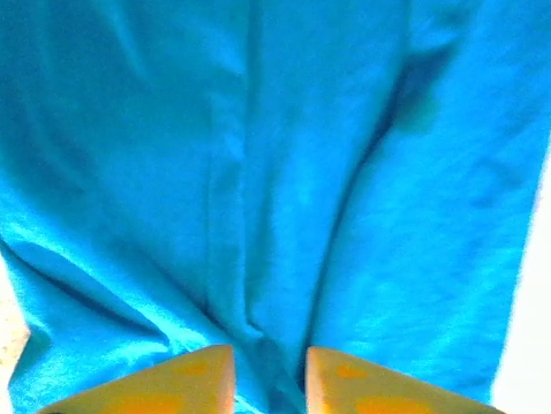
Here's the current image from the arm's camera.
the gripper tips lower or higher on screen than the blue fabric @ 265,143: lower
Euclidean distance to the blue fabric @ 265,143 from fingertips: 10.3 cm
